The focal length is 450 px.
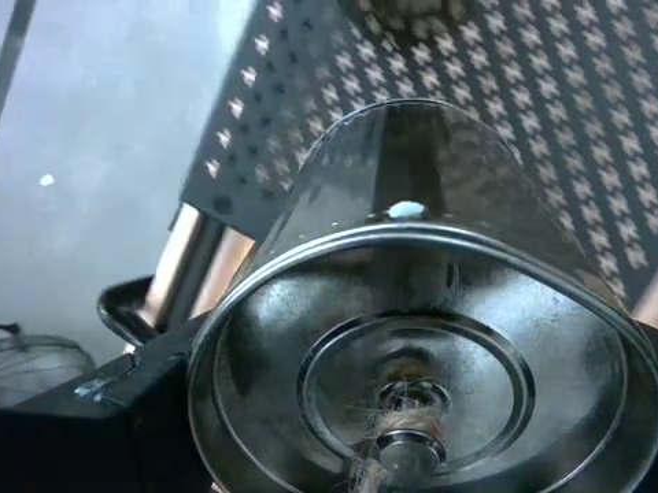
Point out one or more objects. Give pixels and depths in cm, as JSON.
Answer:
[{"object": "silvery cup holder", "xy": [421, 341], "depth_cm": 8.2}]

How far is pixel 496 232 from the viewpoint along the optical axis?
0.071 m

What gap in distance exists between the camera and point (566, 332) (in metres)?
0.077

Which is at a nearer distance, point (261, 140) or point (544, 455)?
point (544, 455)

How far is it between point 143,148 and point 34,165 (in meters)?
0.398

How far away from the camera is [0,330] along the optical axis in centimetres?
158.7

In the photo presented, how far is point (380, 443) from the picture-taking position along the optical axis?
3.33 inches

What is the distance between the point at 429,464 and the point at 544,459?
27 millimetres

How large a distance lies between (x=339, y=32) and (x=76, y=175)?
1.468m

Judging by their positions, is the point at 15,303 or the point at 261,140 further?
the point at 15,303

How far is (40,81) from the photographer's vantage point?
144.6 cm

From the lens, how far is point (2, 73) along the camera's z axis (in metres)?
1.483

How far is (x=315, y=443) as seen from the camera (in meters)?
0.094

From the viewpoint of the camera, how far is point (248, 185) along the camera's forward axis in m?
0.226

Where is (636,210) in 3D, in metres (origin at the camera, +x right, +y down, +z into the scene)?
(0.130, -0.015, 0.175)

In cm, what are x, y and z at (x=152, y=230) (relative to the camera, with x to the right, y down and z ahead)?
(-52.5, -4.7, 138.3)

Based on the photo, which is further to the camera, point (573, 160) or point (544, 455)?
point (573, 160)
